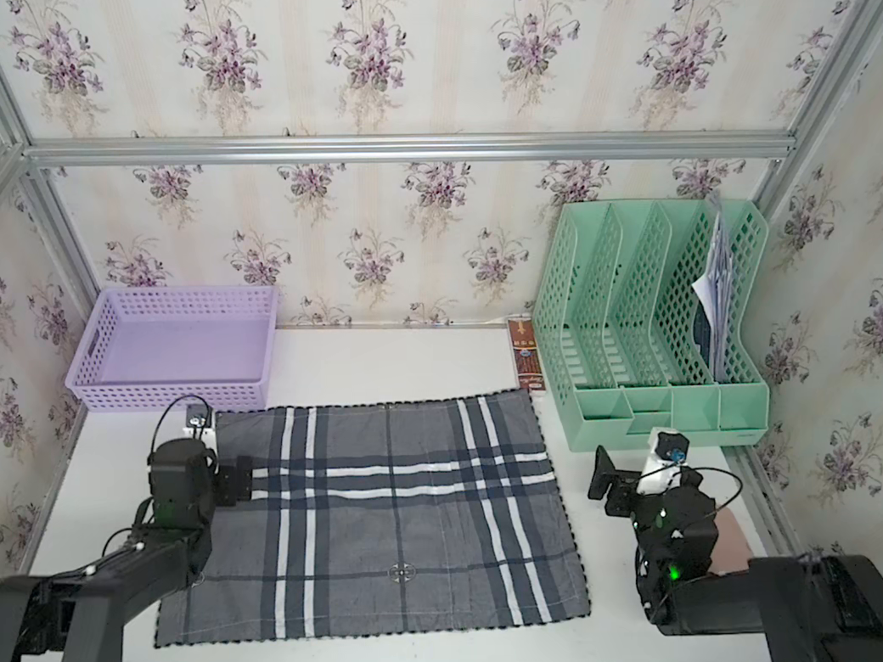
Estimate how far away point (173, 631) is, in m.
0.852
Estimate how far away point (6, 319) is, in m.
0.954
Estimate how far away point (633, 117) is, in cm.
96.7
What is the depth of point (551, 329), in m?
1.143
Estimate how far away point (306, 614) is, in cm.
87.3
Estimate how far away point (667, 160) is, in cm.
102.1
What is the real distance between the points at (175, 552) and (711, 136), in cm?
98.2
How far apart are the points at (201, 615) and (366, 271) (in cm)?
66.4
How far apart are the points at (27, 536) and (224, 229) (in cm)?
60.6
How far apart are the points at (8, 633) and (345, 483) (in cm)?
59.1
